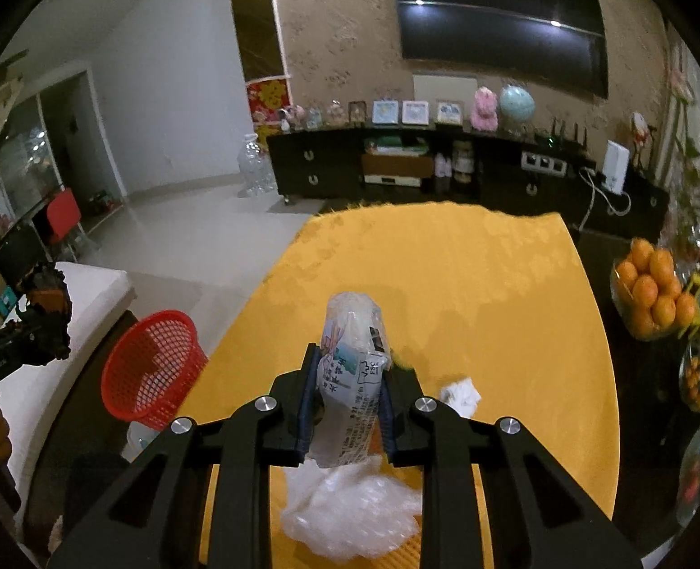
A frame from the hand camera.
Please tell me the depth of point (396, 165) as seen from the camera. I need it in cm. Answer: 129.0 cm.
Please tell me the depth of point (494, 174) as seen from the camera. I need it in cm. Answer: 105.6 cm.
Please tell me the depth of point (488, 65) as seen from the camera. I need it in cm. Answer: 98.8 cm.
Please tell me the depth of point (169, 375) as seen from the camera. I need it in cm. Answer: 44.7 cm.
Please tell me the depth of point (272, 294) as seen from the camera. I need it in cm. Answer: 42.6 cm.
